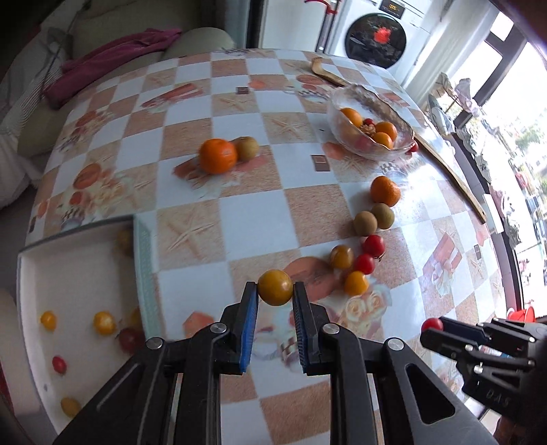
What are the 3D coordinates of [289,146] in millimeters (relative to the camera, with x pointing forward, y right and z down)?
(236, 17, -104)

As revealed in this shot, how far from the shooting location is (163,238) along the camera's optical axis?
0.584 ft

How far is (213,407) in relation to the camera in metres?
0.041

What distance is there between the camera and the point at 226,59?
0.968ft

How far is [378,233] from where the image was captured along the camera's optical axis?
0.211 metres

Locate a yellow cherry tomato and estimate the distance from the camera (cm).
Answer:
(275, 287), 11.2 cm

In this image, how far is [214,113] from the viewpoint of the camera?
242 mm

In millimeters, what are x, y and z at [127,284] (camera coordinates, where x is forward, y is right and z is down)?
(154, -135, 47)

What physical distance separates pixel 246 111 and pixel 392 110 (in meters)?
0.215

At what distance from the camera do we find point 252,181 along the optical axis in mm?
211

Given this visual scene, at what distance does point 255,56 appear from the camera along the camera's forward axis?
308 mm

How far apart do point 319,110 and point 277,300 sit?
280 mm

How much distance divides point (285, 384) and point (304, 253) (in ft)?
0.398

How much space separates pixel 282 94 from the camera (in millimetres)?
276

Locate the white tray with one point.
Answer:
[78,246]

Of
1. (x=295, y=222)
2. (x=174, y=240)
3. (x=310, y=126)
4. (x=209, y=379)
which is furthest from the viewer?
(x=310, y=126)

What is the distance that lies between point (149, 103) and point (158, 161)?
0.465ft

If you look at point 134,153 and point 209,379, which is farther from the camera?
point 134,153

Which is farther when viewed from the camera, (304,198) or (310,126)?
(310,126)

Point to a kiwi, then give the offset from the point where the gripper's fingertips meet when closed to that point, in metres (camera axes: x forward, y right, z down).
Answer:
(247, 148), offset (0.071, -0.028, -0.121)
